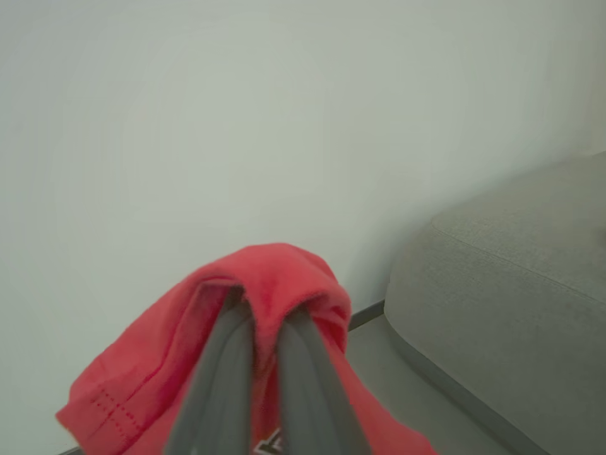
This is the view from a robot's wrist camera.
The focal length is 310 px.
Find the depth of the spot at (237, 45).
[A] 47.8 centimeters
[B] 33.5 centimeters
[B] 33.5 centimeters

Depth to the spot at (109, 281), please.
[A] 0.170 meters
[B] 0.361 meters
[B] 0.361 meters

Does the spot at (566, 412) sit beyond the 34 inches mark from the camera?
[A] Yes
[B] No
[B] No

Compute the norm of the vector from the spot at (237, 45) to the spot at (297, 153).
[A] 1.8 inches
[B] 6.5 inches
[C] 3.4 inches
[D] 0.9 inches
[B] 6.5 inches

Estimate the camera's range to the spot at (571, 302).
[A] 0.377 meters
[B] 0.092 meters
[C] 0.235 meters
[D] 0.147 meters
[A] 0.377 meters

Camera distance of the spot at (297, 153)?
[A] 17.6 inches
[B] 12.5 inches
[A] 17.6 inches

